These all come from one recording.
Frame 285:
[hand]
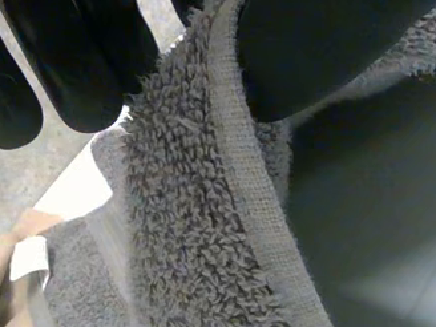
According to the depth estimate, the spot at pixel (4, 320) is 38.3 cm from the camera.
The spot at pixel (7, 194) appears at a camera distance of 63.6 cm.
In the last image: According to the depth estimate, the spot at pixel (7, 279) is 42.5 cm from the camera.
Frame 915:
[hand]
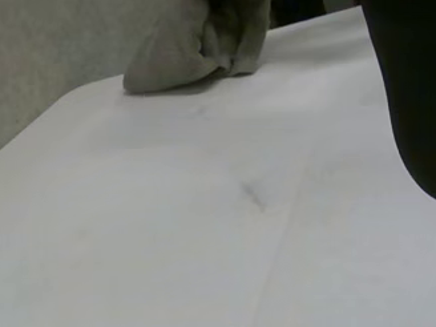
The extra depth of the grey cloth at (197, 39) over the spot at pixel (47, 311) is 25.3 cm.
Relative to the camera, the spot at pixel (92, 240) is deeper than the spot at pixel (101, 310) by 8.5 cm.
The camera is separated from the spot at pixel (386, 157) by 40.1 cm.
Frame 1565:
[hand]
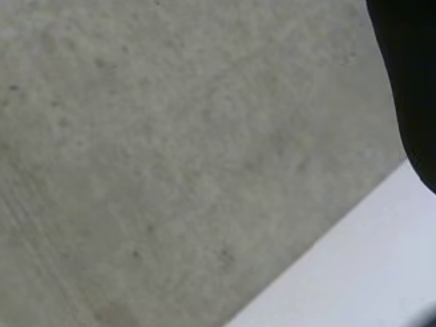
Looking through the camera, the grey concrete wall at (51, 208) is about 64.9 cm away.
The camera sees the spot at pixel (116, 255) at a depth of 68.1 cm.
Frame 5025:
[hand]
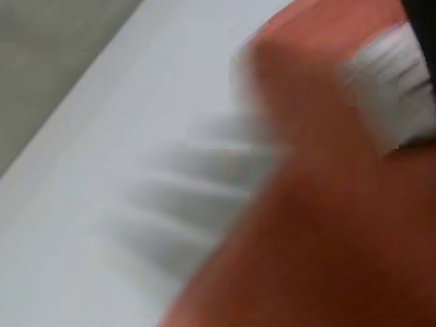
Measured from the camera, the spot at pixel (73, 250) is 29.6 cm away.
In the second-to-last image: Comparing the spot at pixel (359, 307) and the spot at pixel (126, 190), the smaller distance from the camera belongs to the spot at pixel (359, 307).
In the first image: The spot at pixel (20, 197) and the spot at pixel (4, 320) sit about 28.8 cm from each other.
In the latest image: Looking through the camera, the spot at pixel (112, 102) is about 42.7 cm away.
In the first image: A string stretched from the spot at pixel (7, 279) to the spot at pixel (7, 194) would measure 23.6 cm.
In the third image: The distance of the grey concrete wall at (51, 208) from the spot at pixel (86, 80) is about 18.4 cm.
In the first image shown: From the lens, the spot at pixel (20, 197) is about 64.5 cm away.
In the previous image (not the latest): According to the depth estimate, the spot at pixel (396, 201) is 80.9 cm from the camera.
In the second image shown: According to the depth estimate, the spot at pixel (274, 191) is 41.3 cm from the camera.
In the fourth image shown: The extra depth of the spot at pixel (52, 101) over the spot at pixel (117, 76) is 11.5 cm.
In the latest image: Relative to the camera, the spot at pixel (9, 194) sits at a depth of 48.3 cm.
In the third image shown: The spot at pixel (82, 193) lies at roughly 67.4 cm from the camera.
